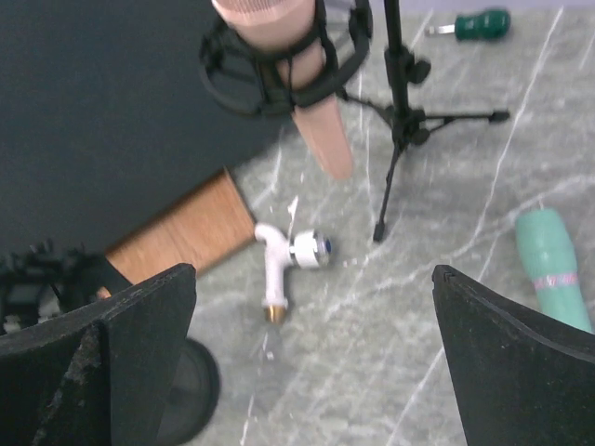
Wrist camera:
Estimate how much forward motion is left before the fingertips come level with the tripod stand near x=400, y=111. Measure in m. Approximately 0.245 m.
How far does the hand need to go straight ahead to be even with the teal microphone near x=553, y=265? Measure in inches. 4.5 in forward.
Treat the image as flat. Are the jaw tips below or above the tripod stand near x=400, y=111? In the image, the jaw tips are below the tripod stand near x=400, y=111.
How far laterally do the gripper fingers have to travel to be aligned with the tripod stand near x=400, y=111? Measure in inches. Looks like 2.9 in to the right.
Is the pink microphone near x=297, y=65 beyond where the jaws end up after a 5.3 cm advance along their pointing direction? yep
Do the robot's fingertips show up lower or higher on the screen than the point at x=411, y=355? In the picture, the robot's fingertips appear higher than the point at x=411, y=355.
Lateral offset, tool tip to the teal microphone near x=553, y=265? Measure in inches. 7.9 in to the right, more or less.
